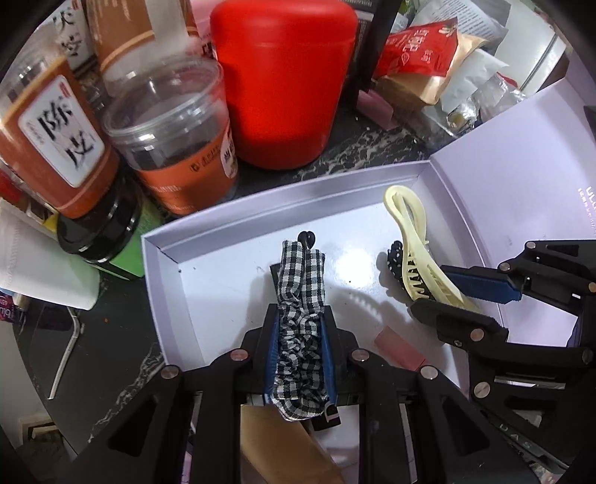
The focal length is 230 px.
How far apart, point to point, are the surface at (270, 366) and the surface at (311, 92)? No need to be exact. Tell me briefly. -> ~6 in
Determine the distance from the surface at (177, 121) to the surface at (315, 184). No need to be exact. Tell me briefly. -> 4 in
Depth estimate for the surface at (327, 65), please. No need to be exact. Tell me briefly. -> Approximately 4 in.
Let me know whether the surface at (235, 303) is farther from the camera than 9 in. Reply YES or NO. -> NO
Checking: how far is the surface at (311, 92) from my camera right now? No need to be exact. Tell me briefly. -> Looks like 5 in.
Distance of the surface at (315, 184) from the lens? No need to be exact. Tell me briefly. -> 6 in from the camera.
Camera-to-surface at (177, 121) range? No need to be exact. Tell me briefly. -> 4 in from the camera.
